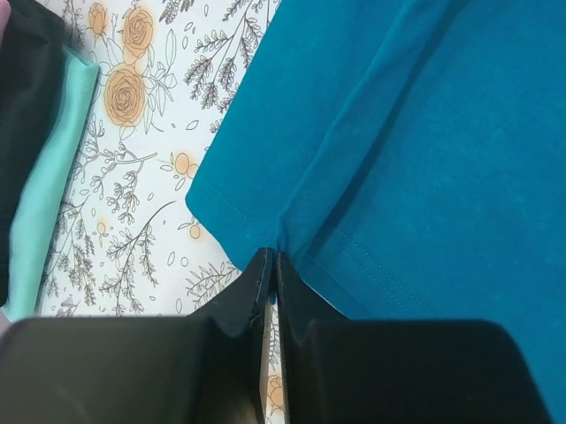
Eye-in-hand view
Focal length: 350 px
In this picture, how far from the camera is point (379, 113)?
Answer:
approx. 5.9 inches
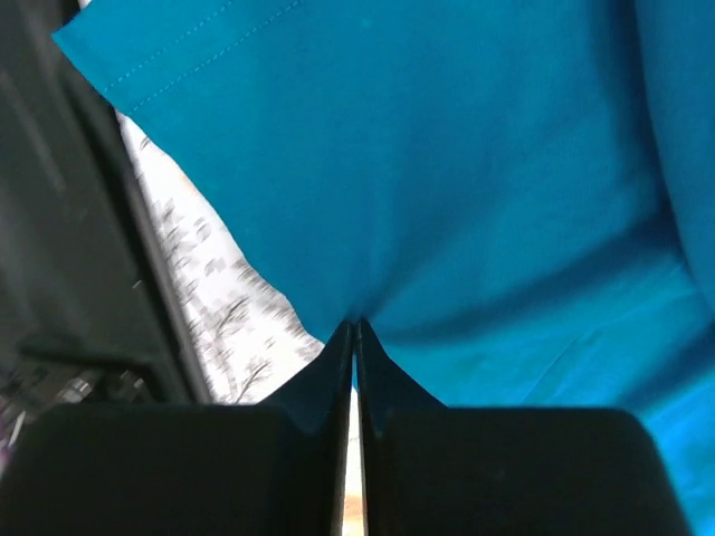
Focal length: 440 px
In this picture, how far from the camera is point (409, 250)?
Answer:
approx. 5.2 inches
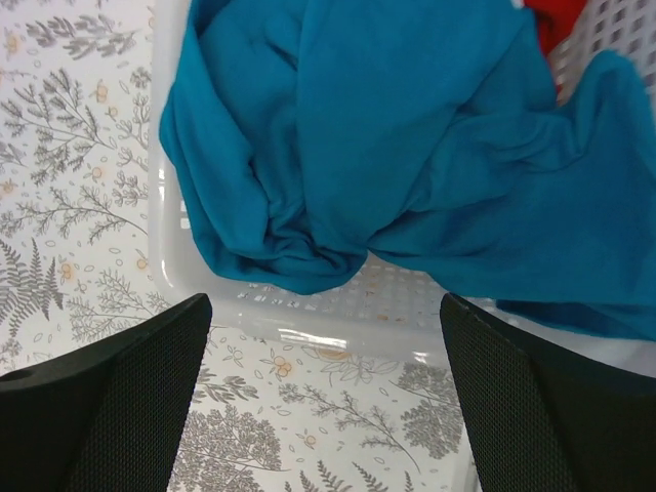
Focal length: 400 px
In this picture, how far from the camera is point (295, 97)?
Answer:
approx. 8.1 inches
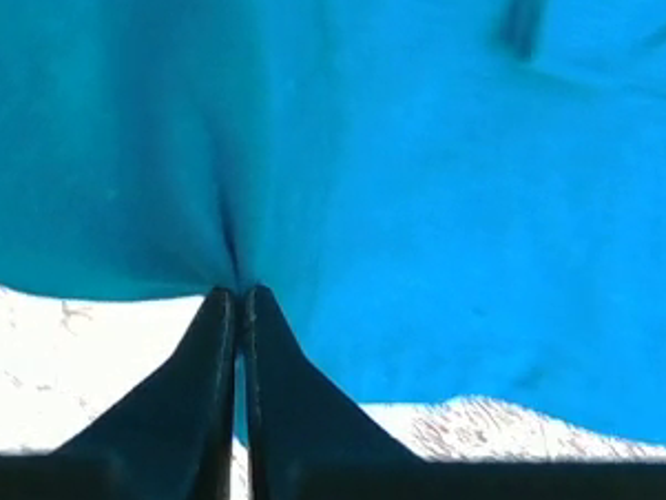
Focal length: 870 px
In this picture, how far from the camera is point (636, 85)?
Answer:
approx. 7.3 inches
